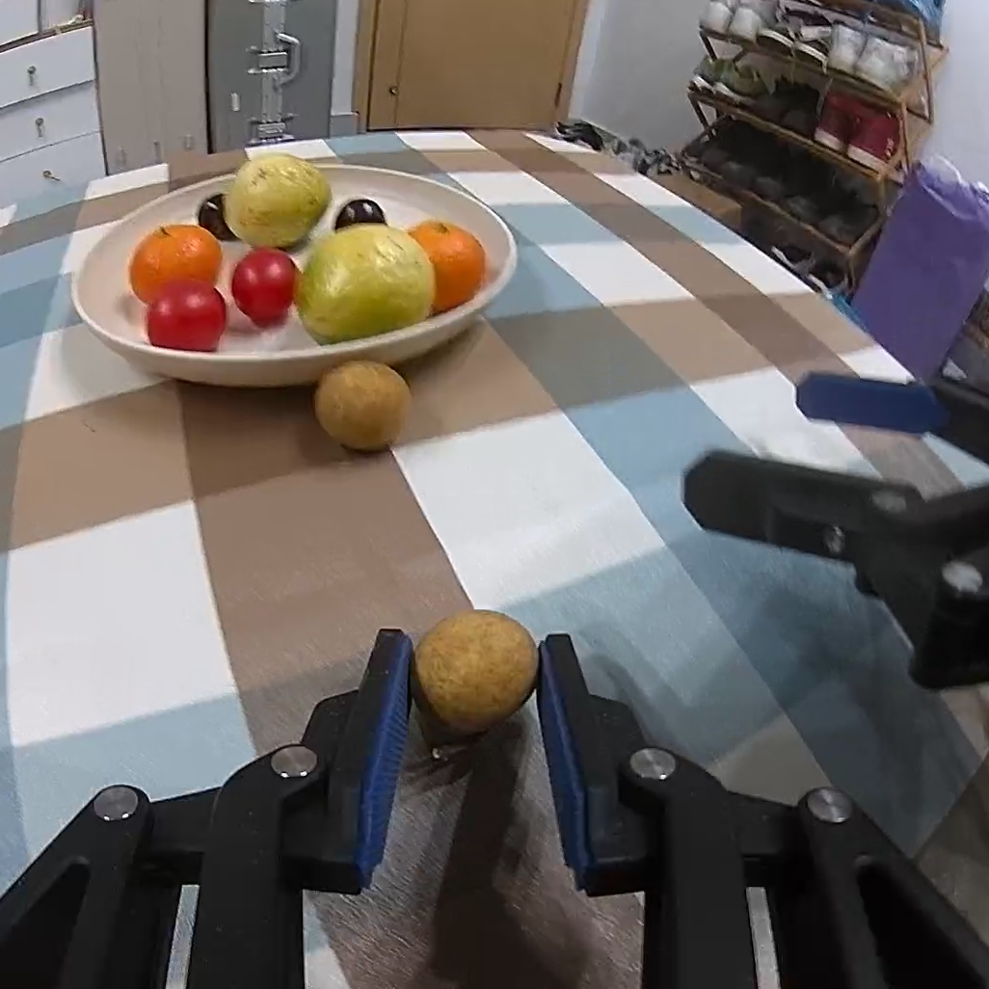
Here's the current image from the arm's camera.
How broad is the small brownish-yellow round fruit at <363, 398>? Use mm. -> 28
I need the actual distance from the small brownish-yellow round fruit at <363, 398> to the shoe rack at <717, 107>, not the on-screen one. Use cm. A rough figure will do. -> 189
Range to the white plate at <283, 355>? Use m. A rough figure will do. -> 0.17
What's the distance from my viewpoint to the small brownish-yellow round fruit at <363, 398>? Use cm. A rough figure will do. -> 17
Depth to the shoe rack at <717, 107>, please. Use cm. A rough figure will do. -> 143
